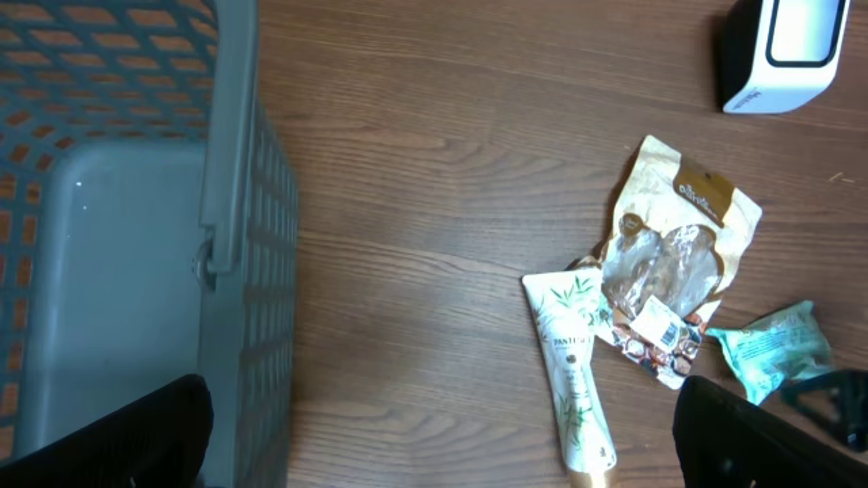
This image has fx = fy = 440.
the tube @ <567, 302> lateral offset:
right by 130mm
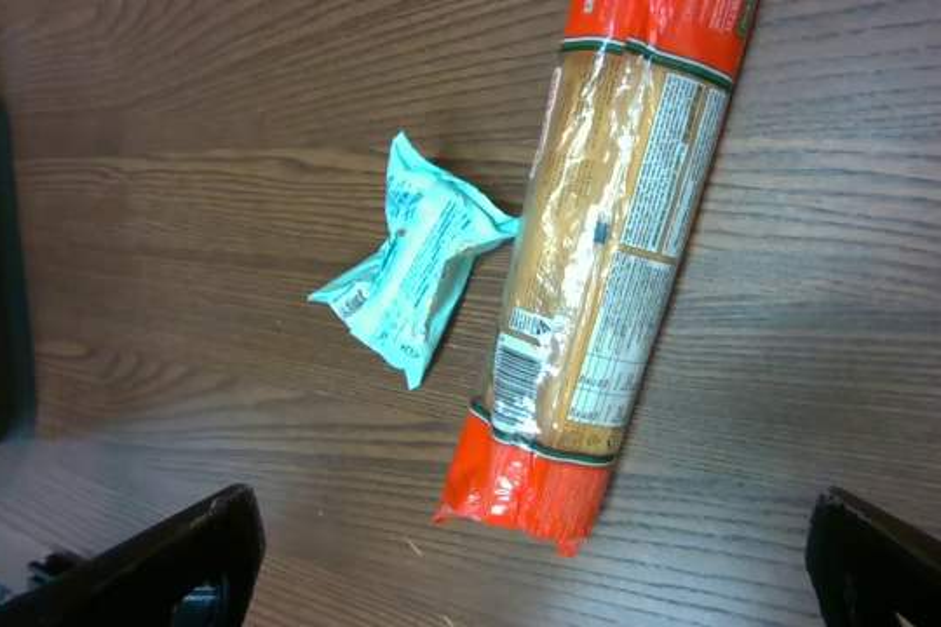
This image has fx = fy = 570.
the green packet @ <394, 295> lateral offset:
left by 77mm
